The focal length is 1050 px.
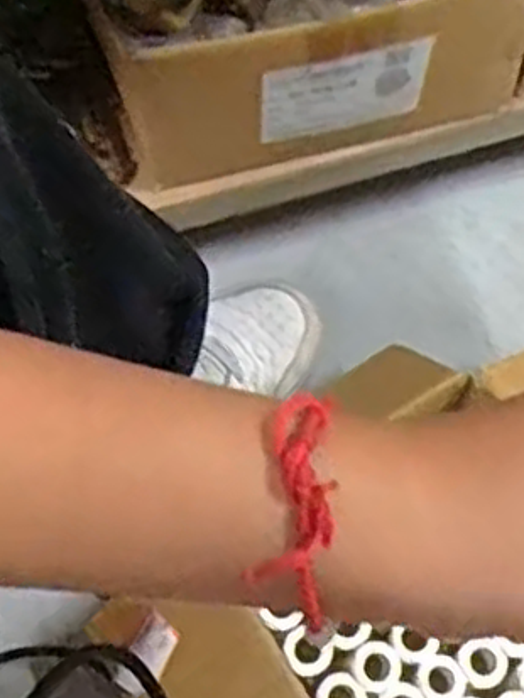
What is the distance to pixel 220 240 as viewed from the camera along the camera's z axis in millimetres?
691

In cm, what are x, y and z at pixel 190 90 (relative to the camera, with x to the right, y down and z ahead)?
(-3.5, -12.8, 51.8)

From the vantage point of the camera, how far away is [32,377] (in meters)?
0.175

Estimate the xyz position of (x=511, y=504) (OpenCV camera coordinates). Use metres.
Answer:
(0.039, 0.024, 0.162)

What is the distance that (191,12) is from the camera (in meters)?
0.535

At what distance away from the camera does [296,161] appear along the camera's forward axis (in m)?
0.597

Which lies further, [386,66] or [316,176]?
[316,176]

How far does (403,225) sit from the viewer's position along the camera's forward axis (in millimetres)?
719

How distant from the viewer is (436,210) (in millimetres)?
718

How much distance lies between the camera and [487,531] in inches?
6.36

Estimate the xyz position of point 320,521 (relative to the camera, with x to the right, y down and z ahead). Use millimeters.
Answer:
(9, 26, 158)

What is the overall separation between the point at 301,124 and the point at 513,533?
0.428m

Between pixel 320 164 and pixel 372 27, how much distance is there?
0.110m

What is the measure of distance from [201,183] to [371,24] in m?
0.136

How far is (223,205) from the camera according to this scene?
0.628 m

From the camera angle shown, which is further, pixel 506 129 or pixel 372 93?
pixel 506 129

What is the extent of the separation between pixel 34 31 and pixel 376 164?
25.8cm

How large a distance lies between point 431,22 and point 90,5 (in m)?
0.166

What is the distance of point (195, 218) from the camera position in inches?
24.79

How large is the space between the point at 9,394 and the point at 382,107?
435 millimetres
